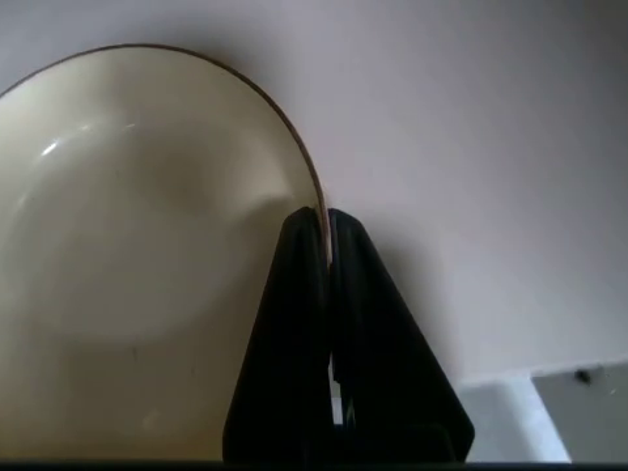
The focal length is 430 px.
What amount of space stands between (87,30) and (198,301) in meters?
0.124

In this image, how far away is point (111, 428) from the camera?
146 mm

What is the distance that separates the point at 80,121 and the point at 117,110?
1.6 centimetres

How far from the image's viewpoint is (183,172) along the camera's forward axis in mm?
160

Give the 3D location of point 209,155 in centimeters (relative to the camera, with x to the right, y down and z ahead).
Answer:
(-3.8, -3.0, 15.6)

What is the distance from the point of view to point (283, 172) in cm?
14.3

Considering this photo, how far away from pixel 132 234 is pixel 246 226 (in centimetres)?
4.6

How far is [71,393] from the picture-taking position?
0.492 feet

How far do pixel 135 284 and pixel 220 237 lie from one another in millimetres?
37

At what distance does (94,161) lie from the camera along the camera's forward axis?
164mm

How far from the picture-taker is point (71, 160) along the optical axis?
0.164 m

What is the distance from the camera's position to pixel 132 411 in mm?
147

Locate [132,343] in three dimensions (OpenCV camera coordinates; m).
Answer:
(-0.067, 0.040, 0.153)

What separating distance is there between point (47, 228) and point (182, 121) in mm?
69

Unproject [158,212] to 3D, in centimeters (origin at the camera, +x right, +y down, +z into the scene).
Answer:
(-5.9, -0.9, 16.1)

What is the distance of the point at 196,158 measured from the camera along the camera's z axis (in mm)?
158

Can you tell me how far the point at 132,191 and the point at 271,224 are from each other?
5.9 centimetres

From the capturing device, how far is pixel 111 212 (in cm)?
16.2
